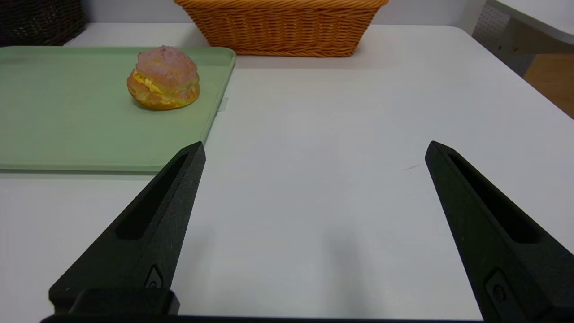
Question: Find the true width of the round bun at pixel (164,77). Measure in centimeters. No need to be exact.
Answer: 8 centimeters

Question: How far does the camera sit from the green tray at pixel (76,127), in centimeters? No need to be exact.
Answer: 31 centimeters

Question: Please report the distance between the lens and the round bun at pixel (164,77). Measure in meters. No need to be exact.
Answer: 0.31 meters

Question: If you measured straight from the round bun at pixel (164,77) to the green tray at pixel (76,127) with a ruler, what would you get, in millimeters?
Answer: 110 millimeters

